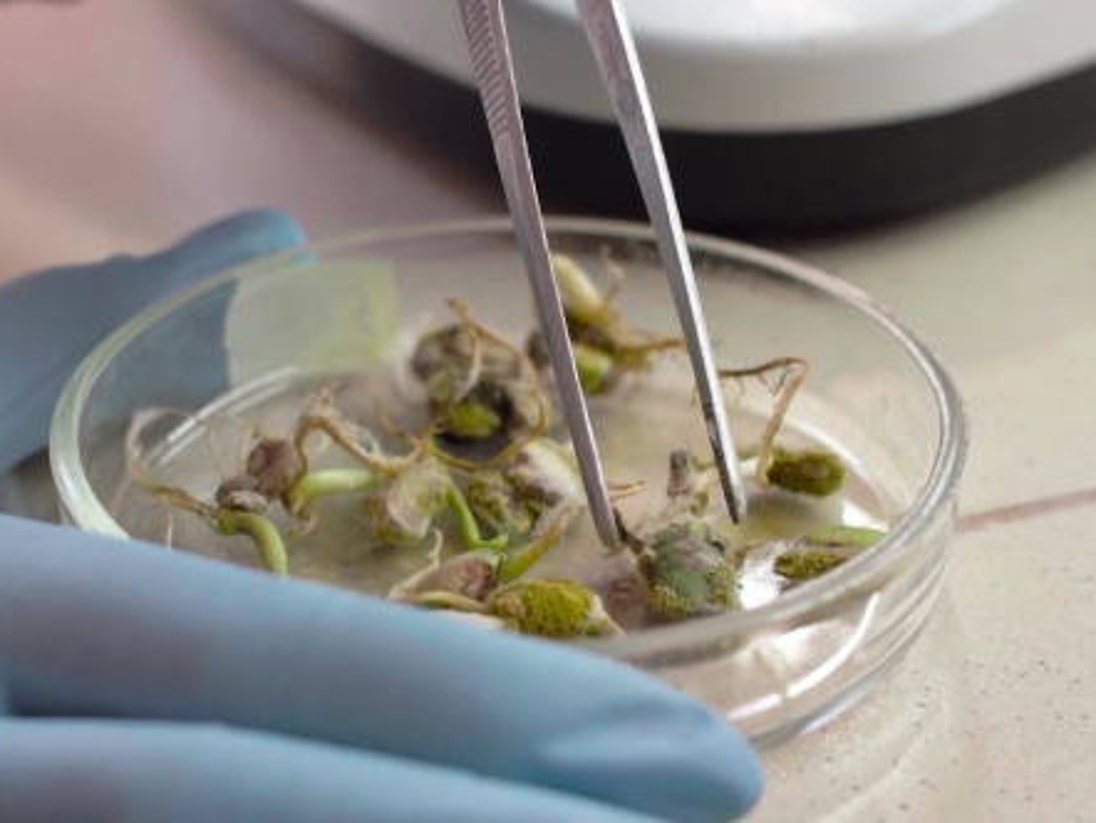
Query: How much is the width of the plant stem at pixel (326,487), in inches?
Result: About 0.1 inches.
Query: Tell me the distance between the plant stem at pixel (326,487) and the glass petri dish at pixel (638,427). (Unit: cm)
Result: About 4.0 centimetres.
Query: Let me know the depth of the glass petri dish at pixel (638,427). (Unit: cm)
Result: About 24.0 centimetres.
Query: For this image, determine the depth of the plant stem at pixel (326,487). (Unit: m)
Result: About 0.220 metres.
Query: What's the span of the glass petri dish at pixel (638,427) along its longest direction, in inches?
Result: About 4.0 inches.
